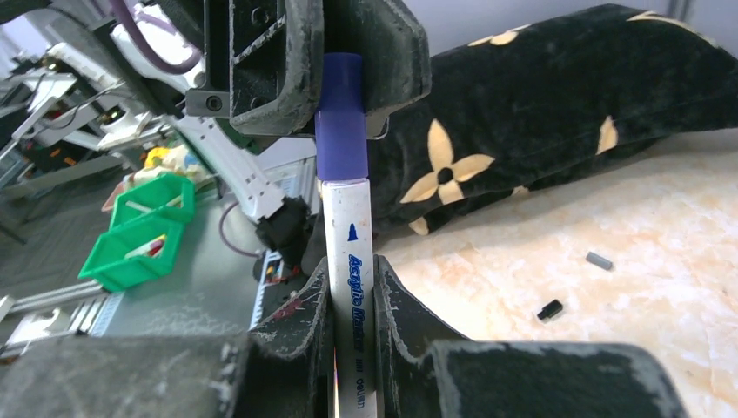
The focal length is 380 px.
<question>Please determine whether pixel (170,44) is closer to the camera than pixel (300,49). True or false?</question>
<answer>false</answer>
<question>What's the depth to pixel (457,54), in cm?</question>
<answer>61.5 cm or so.</answer>
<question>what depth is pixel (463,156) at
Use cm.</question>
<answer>Close to 54.8 cm.</answer>
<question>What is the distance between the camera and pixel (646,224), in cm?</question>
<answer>Roughly 53.5 cm.</answer>
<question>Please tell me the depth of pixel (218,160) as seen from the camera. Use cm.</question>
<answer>I'd say 51.8 cm.</answer>
